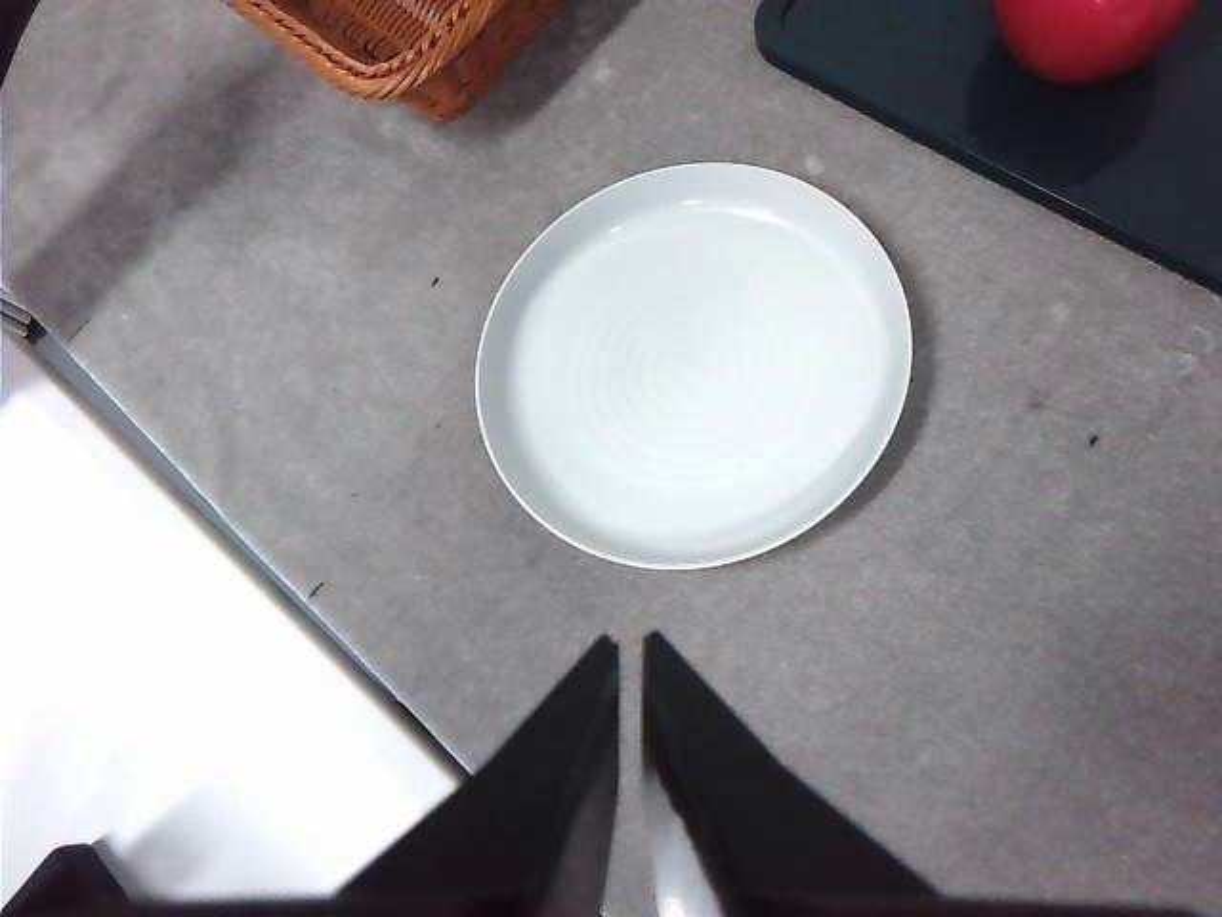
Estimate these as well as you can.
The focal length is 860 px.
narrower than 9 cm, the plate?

No.

